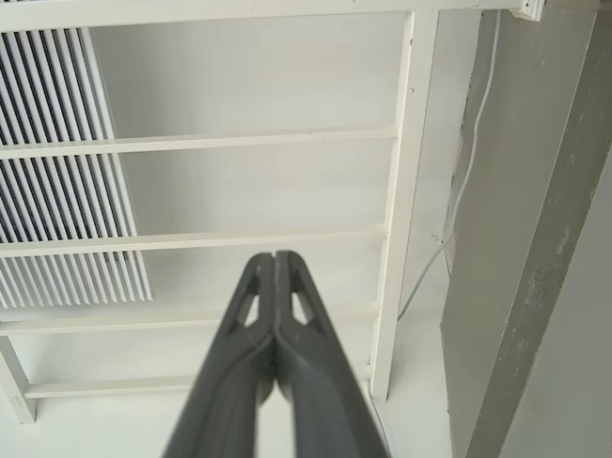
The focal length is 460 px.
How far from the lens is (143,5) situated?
0.64 m

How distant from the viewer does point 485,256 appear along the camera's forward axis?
0.90 meters

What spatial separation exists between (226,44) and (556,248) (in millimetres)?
690

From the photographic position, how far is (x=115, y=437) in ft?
3.38

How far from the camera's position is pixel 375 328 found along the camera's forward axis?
1.01 metres

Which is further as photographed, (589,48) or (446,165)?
(446,165)

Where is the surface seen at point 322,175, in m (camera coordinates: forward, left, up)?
(1.070, -0.037, 0.121)

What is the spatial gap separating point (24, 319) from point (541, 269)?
1.08 m

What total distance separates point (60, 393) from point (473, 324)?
0.92m

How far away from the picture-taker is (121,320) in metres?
0.93

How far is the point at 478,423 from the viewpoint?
97.2cm

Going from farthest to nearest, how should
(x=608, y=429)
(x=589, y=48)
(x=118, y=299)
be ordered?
(x=118, y=299) → (x=608, y=429) → (x=589, y=48)

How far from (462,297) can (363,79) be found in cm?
50.2

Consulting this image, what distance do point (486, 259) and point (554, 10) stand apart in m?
0.43

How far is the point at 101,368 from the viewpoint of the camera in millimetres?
1051

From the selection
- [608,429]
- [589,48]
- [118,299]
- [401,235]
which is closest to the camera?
[589,48]

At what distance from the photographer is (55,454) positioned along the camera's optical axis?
1.01 metres

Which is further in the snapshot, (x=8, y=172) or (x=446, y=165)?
(x=446, y=165)

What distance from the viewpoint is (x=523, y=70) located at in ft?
2.43

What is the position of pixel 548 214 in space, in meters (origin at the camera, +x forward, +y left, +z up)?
(0.718, -0.356, 0.021)

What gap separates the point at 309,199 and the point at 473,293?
404 mm

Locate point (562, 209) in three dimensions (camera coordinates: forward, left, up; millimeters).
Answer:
(716, -375, 28)
